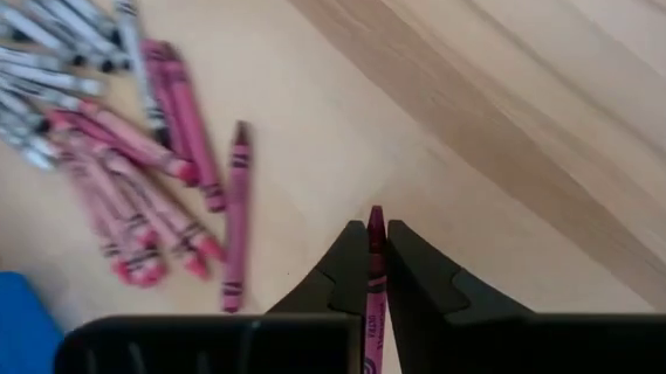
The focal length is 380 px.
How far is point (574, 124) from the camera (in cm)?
14.3
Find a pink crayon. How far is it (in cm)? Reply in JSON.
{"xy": [153, 49], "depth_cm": 19.5}
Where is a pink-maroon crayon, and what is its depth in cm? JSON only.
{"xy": [190, 119], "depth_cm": 18.7}
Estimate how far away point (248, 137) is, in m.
0.184
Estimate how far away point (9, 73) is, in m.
0.223
